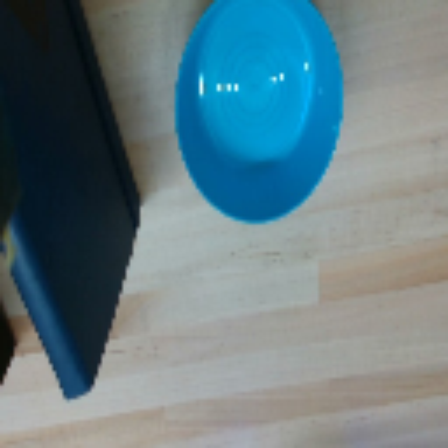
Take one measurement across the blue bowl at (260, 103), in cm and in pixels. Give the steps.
True size ≈ 11.6 cm
Opposite edges: (176, 112), (341, 112)
Size in the image = 341 - 176 = 165 px
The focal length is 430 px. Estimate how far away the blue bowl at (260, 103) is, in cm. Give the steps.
Distance = focal length · true size / size in the image = 430 · 11.6 / 165 = 30.2 cm
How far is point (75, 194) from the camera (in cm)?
25.4
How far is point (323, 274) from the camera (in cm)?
38.8
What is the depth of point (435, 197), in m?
0.362
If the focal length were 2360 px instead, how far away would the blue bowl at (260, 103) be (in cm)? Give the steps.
Distance = focal length · true size / size in the image = 2360 · 11.6 / 165 = 165.9 cm
